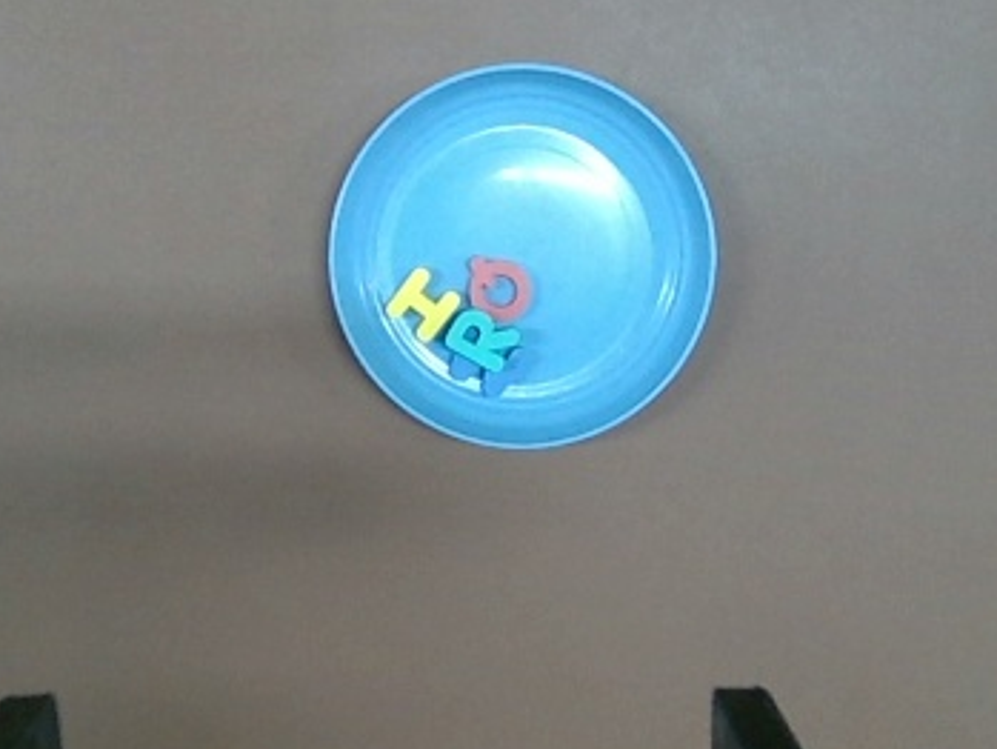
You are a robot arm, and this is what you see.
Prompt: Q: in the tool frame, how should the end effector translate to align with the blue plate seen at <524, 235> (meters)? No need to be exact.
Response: 0.05 meters to the right; 0.05 meters up

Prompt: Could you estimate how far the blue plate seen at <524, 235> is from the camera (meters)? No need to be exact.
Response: 0.58 meters

